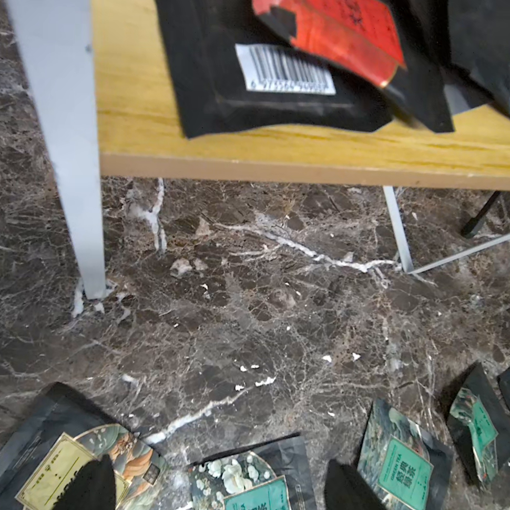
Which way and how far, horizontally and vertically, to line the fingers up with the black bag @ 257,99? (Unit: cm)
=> Right: 0.7 cm and up: 8.5 cm
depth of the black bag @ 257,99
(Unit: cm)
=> Around 11.1 cm
